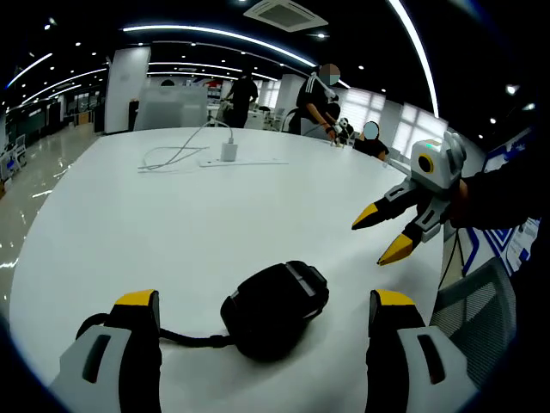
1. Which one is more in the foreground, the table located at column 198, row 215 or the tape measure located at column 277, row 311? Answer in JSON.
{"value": "tape measure"}
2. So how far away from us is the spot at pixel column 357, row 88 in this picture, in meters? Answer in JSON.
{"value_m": 4.392}
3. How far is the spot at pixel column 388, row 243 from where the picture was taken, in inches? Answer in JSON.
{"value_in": 13.1}
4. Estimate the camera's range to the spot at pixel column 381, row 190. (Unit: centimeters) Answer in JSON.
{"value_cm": 65.6}
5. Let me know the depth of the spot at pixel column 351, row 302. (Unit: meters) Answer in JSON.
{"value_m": 0.201}
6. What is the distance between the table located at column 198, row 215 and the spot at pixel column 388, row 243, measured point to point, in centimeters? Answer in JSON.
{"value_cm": 38.5}
